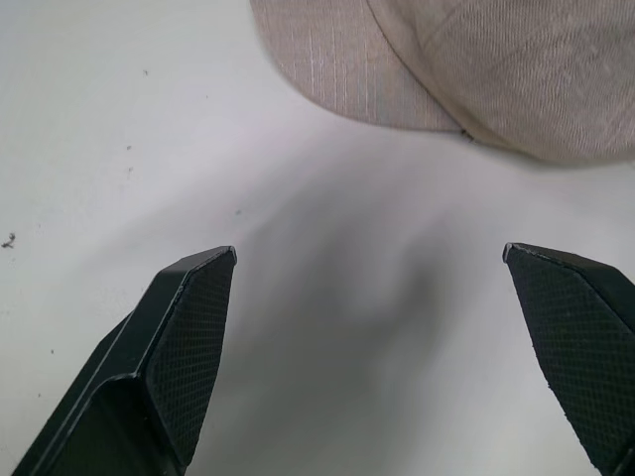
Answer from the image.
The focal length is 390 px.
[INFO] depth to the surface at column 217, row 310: 9 centimeters
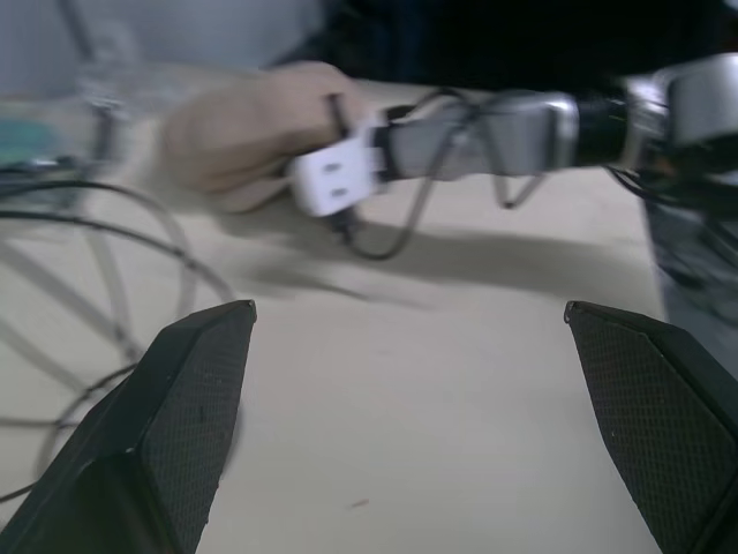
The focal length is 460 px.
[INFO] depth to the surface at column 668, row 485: 7 centimeters
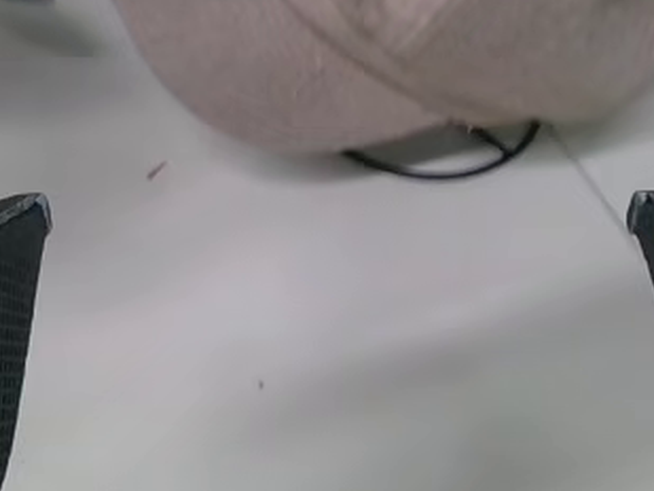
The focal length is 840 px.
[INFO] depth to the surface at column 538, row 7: 27 centimeters
